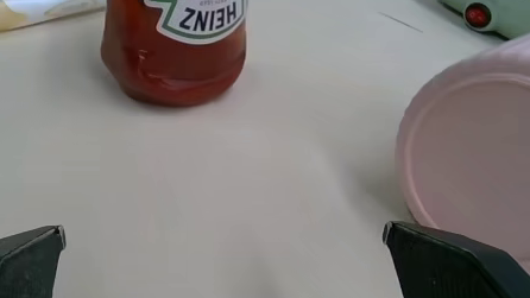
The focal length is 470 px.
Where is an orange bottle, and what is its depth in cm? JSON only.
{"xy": [172, 50], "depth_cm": 20.4}
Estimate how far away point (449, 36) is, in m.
0.356
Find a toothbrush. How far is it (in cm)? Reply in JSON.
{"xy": [6, 14], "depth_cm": 24.8}
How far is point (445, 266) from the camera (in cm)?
7.9
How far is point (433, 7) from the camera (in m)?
0.402
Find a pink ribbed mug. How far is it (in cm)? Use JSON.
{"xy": [494, 146], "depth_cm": 15.5}
